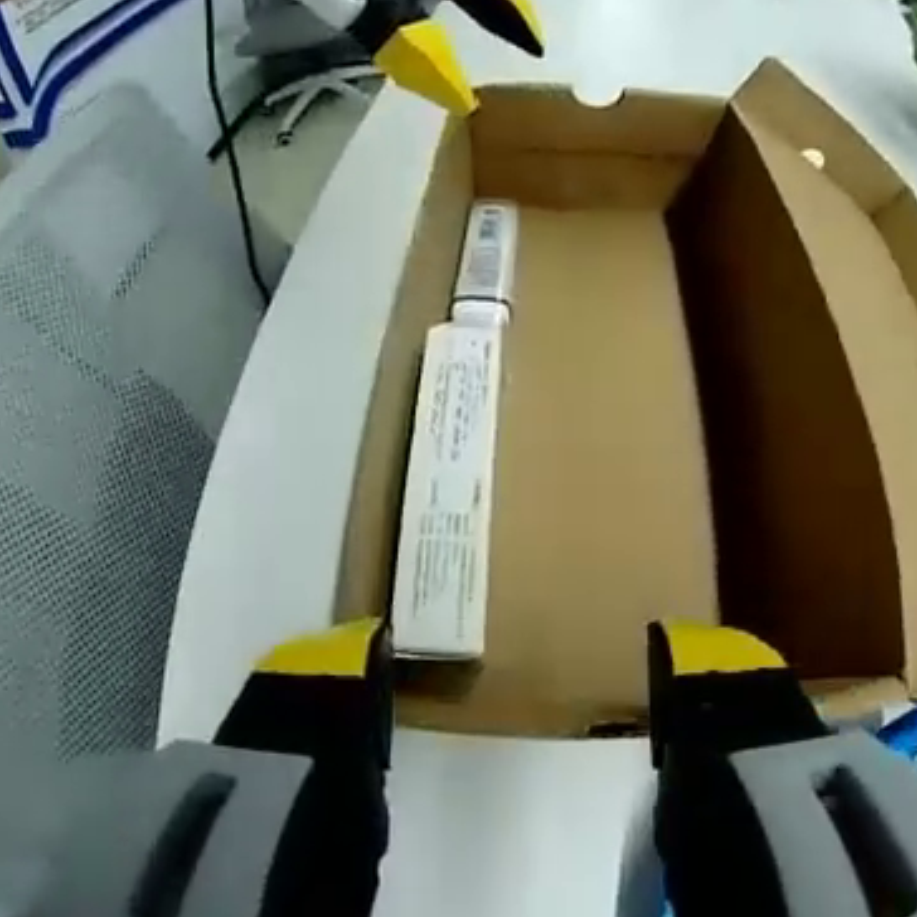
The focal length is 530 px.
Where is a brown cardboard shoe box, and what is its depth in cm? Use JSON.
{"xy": [764, 439], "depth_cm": 20.9}
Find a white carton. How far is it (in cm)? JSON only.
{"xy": [442, 573], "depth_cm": 14.8}
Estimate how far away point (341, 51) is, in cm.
183.4
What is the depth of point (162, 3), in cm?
115.9
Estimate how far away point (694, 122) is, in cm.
26.2
